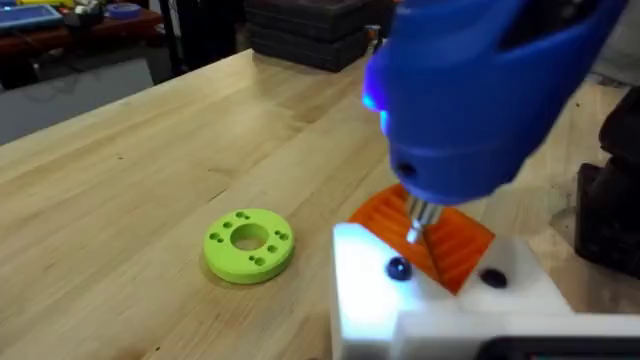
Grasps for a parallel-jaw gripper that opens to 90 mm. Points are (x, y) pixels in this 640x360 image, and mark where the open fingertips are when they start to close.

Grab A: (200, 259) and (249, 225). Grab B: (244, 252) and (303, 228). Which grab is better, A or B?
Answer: B

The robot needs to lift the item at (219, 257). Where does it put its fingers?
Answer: [[252, 248], [302, 242]]

